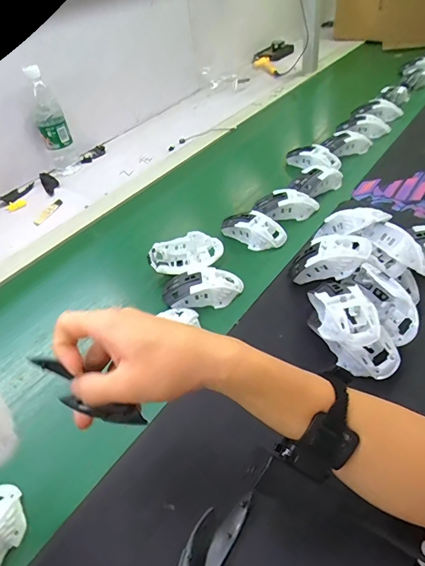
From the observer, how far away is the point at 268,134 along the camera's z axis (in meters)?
1.394

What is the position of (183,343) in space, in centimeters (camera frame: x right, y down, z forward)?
(-2.0, 4.2, 27.1)

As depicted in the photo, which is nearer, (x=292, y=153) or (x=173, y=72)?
(x=292, y=153)

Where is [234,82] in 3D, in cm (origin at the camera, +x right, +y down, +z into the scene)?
(6.7, -62.0, 121.0)

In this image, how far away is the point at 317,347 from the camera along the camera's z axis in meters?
0.476

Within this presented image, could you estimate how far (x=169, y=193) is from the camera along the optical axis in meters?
1.705

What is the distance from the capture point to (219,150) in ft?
4.990

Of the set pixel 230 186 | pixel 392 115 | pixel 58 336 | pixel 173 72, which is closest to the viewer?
pixel 58 336

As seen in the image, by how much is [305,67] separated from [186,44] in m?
0.379

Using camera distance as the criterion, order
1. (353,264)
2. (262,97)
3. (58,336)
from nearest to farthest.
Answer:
(58,336), (353,264), (262,97)

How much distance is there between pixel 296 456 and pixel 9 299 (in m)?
1.028

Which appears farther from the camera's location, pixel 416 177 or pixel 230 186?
pixel 230 186

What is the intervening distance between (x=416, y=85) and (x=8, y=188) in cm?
108.4

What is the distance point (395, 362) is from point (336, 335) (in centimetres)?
7.1

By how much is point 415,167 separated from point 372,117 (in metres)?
0.146

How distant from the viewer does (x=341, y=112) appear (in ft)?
4.341

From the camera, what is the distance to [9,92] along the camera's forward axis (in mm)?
809

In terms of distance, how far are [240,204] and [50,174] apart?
925 millimetres

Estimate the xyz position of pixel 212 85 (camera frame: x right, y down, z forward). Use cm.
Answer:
(0.1, -62.5, 124.3)

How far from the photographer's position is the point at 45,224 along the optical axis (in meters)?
0.780

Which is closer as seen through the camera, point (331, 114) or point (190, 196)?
point (331, 114)

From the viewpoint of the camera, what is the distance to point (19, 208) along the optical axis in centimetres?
82.6

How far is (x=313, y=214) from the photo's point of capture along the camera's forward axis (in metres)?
0.701
